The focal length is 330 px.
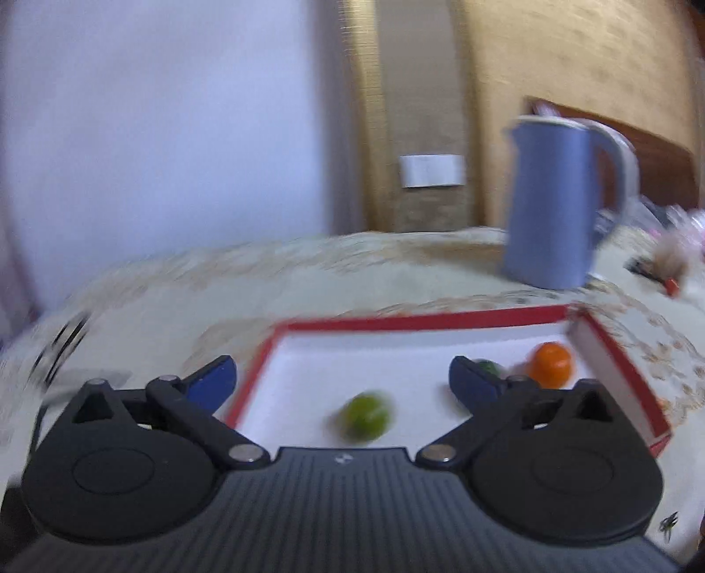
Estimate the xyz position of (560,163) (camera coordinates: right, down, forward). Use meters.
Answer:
(0.273, -0.146, 0.329)

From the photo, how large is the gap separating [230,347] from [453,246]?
0.412m

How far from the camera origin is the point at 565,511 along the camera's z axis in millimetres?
35

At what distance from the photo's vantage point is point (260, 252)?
0.609 meters

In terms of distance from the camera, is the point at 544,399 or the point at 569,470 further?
the point at 544,399

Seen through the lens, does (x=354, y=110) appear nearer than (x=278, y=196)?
Yes

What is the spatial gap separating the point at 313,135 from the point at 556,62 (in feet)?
3.262

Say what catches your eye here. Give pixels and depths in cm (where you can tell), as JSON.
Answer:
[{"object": "darker green fruit", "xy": [488, 367]}, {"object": "glasses", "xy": [62, 348]}, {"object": "red tray", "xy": [423, 318], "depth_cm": 30.0}]

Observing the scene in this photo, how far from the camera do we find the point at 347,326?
0.309m

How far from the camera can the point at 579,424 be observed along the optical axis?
0.058 meters

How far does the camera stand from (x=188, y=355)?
0.322 meters

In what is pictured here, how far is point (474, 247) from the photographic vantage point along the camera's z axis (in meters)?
0.545

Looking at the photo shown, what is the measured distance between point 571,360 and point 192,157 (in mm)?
948

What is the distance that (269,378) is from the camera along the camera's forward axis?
27.6 cm

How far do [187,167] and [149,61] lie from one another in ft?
1.208

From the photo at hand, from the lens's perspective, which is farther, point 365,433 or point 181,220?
point 181,220

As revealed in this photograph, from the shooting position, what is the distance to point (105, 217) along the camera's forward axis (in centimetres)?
80.2

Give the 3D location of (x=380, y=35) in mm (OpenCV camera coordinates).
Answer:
(99, -664, 711)
